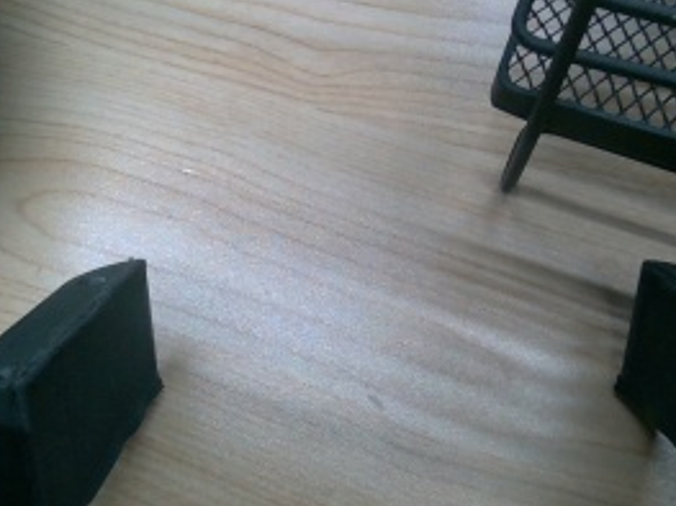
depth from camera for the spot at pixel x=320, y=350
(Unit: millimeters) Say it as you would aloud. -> One hundred two millimetres.
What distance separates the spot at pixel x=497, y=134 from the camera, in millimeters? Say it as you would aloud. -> One hundred twenty-five millimetres.
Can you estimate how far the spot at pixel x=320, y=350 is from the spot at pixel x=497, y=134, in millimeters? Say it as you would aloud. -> Sixty-three millimetres.
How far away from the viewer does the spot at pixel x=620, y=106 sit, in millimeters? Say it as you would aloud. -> One hundred twenty-six millimetres.
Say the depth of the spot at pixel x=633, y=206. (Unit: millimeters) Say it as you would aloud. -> One hundred fifteen millimetres.
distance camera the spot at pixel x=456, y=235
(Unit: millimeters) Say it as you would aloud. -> One hundred thirteen millimetres.
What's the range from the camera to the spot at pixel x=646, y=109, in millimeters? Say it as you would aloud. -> One hundred twenty-eight millimetres.
